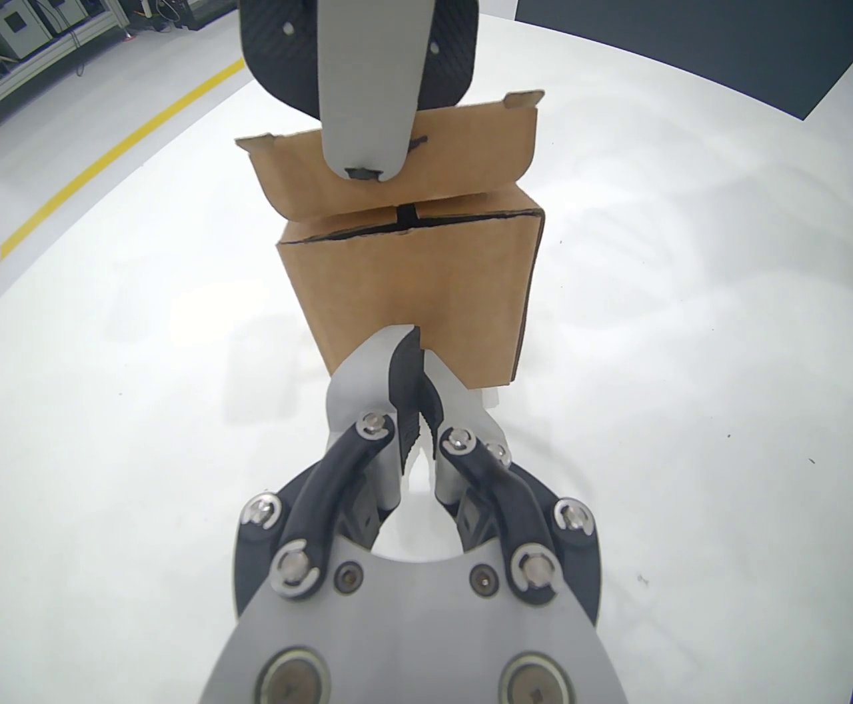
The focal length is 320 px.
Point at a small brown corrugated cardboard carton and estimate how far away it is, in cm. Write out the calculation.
Position in the image: (434, 248)
Edges: (288, 276), (541, 233)
Span in the image = sqrt((541 - 288)^2 + (276 - 233)^2) = 257 px
Real span: about 8.8 cm
Depth = focal length * real span / span in the image = 320 * 8.8 / 257 = 11.0 cm
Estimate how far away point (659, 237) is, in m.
0.22
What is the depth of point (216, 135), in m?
0.29
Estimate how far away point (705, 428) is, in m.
0.17
